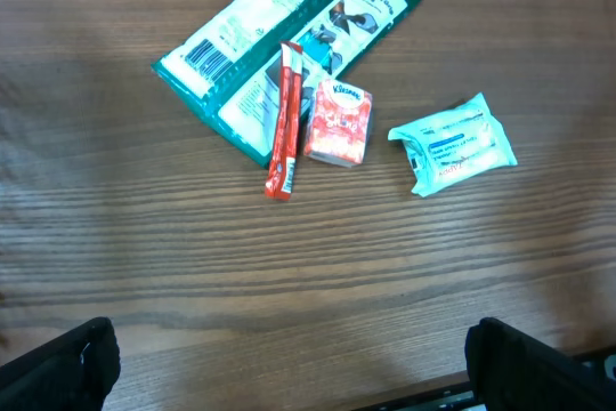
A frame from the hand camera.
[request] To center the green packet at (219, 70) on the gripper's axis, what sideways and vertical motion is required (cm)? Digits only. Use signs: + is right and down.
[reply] (-7, -3)
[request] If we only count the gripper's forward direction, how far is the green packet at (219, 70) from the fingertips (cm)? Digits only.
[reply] 30
